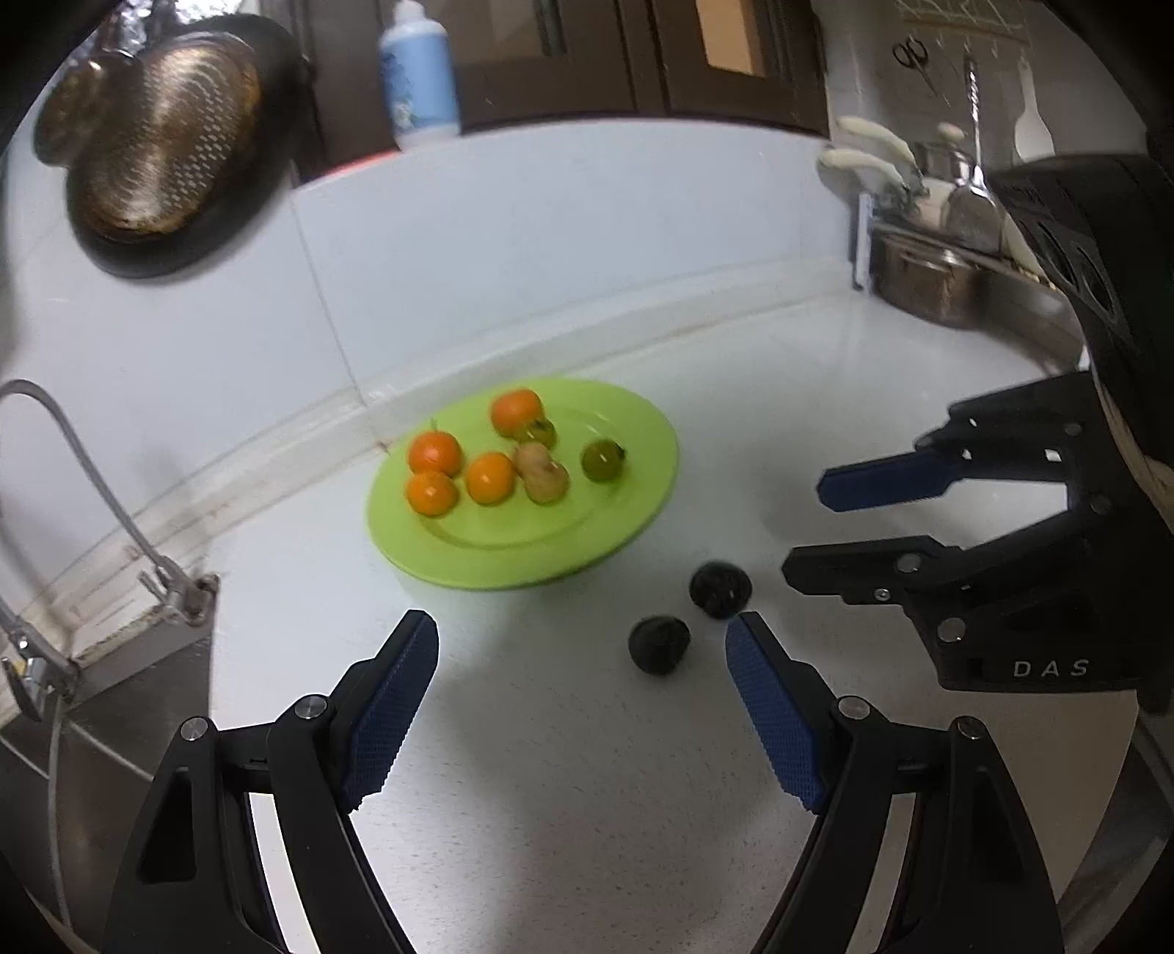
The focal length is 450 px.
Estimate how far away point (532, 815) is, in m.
0.152
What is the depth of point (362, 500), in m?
0.329
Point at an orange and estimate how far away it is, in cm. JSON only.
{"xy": [491, 475], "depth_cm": 27.9}
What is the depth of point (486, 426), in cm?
35.9
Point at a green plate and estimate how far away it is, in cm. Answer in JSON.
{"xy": [515, 541], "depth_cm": 26.4}
